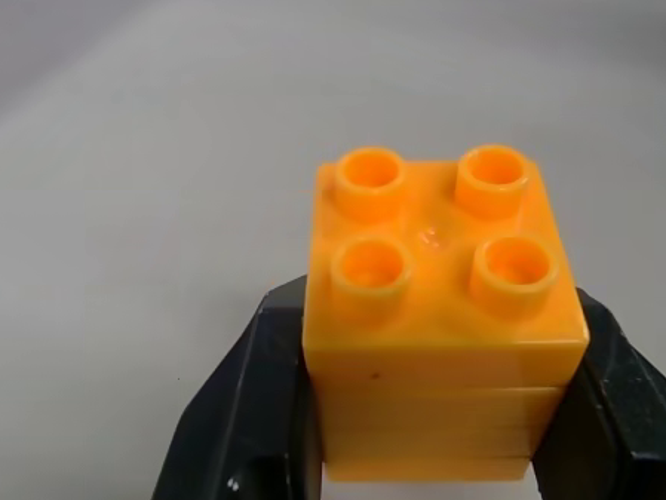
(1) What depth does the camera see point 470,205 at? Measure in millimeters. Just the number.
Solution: 75
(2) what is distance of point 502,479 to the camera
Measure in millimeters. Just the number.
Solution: 82
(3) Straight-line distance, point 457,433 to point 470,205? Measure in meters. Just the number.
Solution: 0.030
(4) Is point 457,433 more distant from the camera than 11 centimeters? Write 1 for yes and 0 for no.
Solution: 0
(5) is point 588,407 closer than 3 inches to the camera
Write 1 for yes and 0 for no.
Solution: 1
